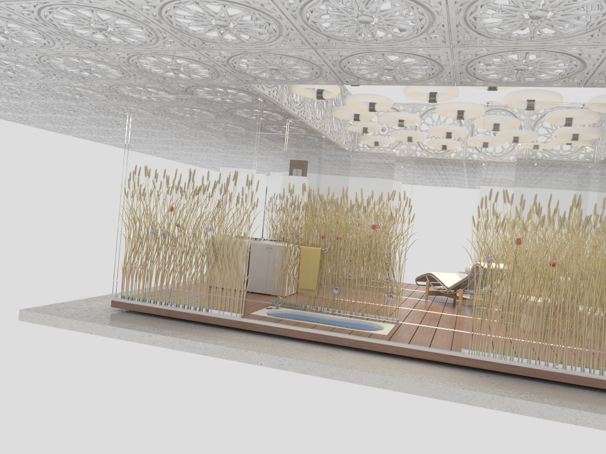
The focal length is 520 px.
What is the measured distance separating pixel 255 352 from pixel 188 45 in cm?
310

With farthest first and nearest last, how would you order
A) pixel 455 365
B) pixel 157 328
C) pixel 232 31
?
pixel 157 328, pixel 455 365, pixel 232 31

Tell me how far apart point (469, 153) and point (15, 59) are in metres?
8.77

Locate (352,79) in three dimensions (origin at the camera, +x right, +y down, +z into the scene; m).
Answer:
(0.54, -1.61, 5.73)

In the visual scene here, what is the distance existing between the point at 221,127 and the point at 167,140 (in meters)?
0.74

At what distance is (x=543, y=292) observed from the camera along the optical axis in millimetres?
5172

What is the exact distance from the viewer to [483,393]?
4.70 metres

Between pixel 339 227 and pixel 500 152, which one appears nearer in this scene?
pixel 500 152

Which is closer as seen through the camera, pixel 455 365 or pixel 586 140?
pixel 586 140

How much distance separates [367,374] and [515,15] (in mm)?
3309

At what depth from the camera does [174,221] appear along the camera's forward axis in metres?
6.45

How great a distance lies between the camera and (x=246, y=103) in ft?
20.2

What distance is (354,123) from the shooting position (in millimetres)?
7051

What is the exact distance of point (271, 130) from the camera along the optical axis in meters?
9.71

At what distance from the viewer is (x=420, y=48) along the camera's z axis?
450 cm

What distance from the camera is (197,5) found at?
3993 mm

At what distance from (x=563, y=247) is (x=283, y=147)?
190 inches

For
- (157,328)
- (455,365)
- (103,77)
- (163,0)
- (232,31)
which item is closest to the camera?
(163,0)

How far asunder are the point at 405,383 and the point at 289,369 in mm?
1144

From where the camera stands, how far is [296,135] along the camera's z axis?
23.9 feet

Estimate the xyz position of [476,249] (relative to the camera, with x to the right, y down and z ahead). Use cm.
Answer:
(177, 23, 537)

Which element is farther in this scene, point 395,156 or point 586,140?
point 395,156

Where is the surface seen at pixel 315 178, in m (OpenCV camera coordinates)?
(0.17, -0.67, 7.20)
